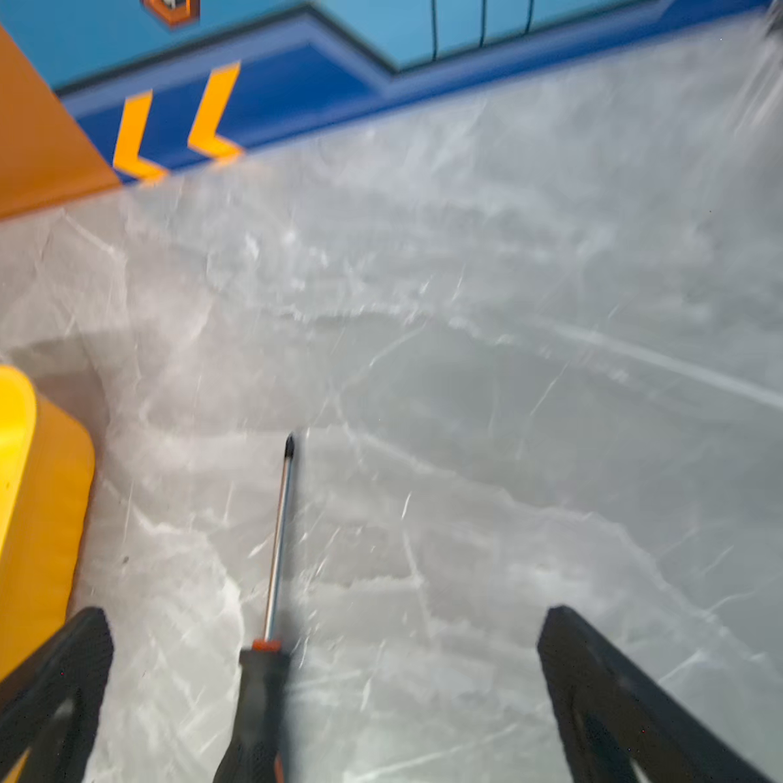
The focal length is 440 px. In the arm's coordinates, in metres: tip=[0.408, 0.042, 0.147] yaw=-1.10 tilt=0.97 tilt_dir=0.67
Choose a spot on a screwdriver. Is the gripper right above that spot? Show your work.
Screwdriver: pixel (262, 757)
Spot straight below the gripper: (406, 625)
Gap right in the picture ≈ -0.063 m
Gap up in the picture ≈ -0.047 m
Picture right, in the arm's axes = (cos(yaw), sin(yaw)) = (cos(-1.10), sin(-1.10)) = (0.454, -0.891)
Picture up, in the arm's axes = (-sin(yaw), cos(yaw)) = (0.891, 0.454)
Move = gap right × picture right + gap up × picture up = -0.063 × (0.454, -0.891) + (-0.047) × (0.891, 0.454) = (-0.070, 0.035) m
Target = tip + move = (0.408, 0.042) + (-0.070, 0.035) = (0.338, 0.077) m
Distance to move = √((-0.070)² + 0.035²) = 0.078 m
Lined up (within 0.02 m)? 0.078 ≥ 0.02, so no
